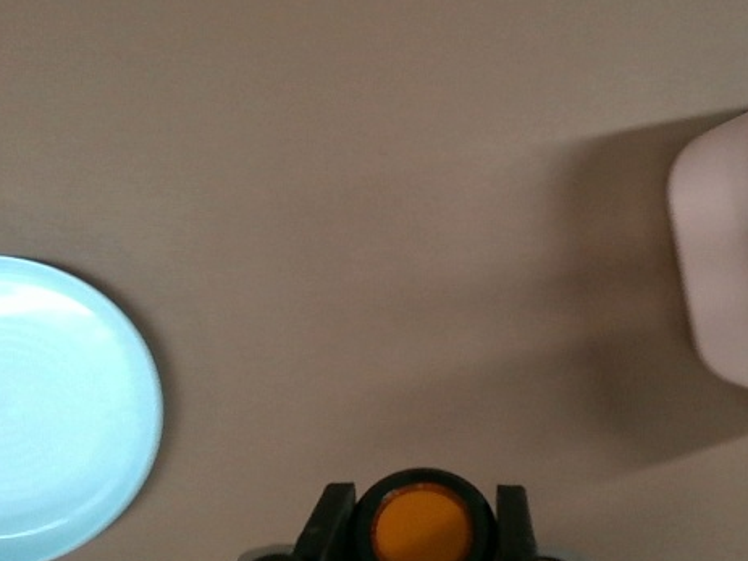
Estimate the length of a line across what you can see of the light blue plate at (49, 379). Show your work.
Actual span ≈ 17.3 cm
Opposite edges: (50, 267), (50, 558)
Span in pixels = 558 - 267 = 291 px
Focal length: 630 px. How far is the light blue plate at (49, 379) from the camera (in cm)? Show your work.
Depth = focal length * actual span / span in pixels = 630 * 17.3 / 291 = 37.5 cm
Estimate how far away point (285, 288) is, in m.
0.413
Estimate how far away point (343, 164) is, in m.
0.419
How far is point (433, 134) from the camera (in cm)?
43.4
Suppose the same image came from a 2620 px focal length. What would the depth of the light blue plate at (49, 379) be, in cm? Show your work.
Depth = focal length * actual span / span in pixels = 2620 * 17.3 / 291 = 155.8 cm
